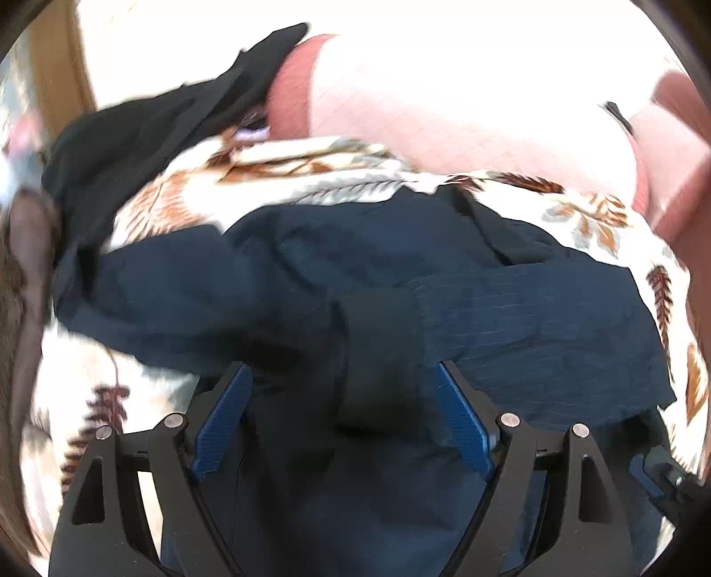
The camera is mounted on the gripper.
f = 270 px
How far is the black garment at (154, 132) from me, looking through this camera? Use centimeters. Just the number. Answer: 29.2
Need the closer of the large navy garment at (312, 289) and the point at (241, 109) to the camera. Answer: large navy garment at (312, 289)
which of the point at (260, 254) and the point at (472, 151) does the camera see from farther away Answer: point at (472, 151)
